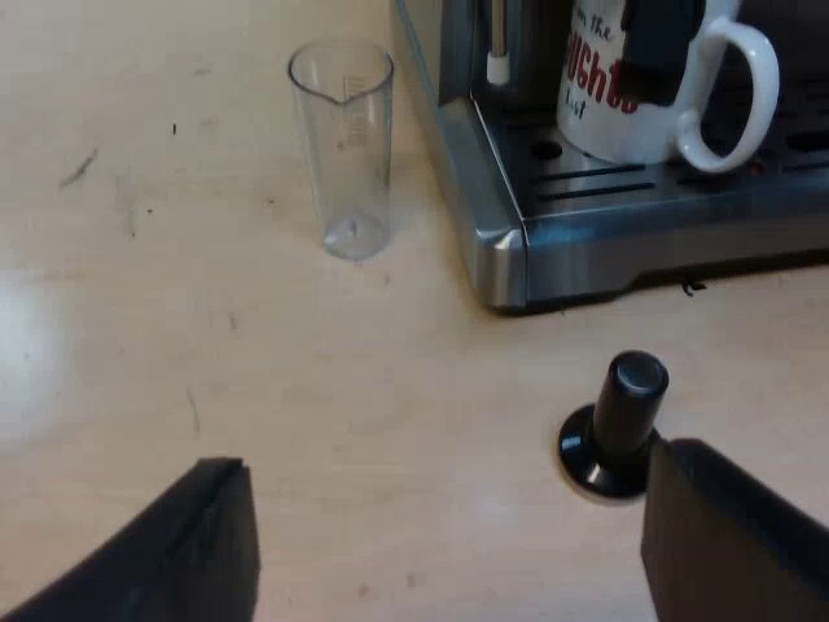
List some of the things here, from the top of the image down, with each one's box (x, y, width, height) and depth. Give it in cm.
- white mug: [557, 0, 223, 174]; 41.7 cm
- silver espresso machine: [391, 0, 438, 314]; 39.9 cm
- clear plastic measuring cup: [288, 40, 106, 220]; 41.4 cm
- black coffee tamper: [558, 351, 110, 148]; 35.0 cm

